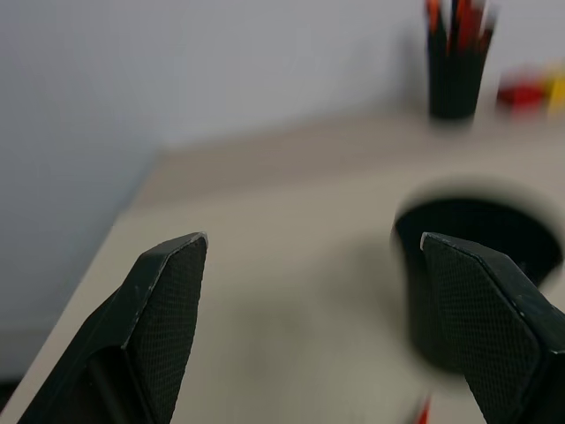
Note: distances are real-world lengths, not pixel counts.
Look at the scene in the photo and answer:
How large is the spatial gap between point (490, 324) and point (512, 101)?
541 millimetres

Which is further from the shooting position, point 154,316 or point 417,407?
point 417,407

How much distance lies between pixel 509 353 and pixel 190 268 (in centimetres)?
7.1

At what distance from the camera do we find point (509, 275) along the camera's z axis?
0.07 meters

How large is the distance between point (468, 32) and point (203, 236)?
466mm

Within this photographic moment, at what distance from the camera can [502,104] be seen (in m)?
0.51

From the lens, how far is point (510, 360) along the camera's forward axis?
0.06 metres

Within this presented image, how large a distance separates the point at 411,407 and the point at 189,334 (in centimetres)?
18.3

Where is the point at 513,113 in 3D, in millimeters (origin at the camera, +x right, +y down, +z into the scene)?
(332, -143, 498)

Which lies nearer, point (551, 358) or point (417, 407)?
point (551, 358)

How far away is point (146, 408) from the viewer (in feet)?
0.21

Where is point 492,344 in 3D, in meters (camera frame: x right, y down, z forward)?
(0.042, 0.026, 0.070)

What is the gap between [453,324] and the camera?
87mm

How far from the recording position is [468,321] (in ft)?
0.26

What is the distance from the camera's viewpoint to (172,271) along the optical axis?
0.08 meters

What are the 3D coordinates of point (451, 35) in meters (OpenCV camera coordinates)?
(0.210, -0.221, 0.432)

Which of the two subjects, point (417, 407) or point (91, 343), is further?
point (417, 407)

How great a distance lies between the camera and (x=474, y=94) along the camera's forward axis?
0.48 meters

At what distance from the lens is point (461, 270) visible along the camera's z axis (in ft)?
0.27
